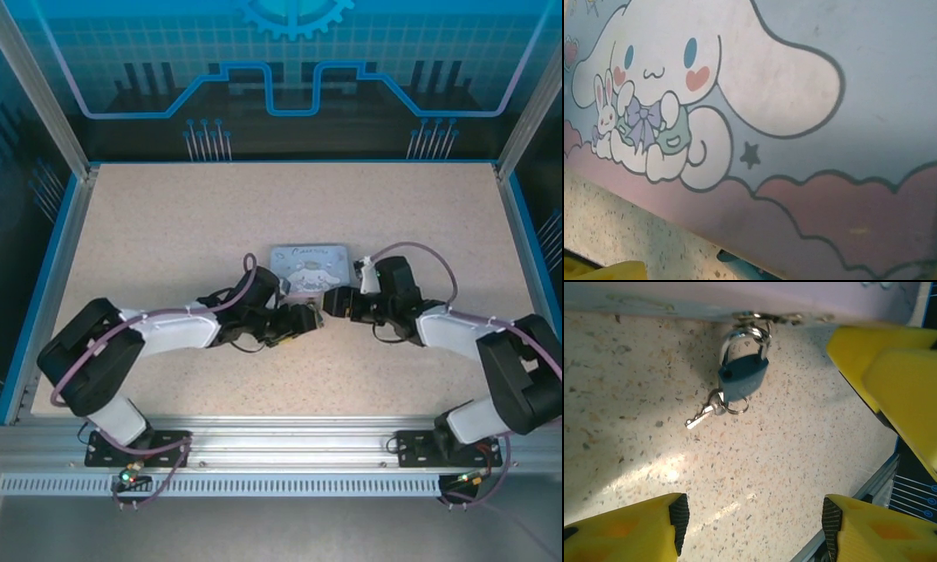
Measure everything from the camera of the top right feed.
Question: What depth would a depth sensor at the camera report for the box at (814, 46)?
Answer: ~6.8 cm.

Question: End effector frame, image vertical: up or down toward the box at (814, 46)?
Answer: Up.

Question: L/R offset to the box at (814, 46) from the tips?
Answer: Right by 1.2 cm.

